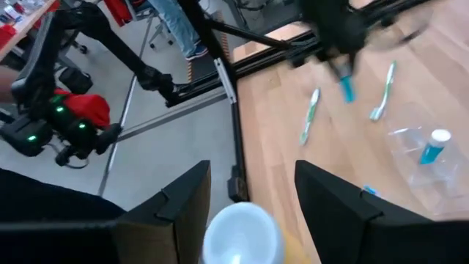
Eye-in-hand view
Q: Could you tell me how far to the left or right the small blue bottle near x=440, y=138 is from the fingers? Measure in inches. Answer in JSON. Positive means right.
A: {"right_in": 12.5}
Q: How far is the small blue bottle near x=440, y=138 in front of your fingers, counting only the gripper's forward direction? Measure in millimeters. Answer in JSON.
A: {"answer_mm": 251}
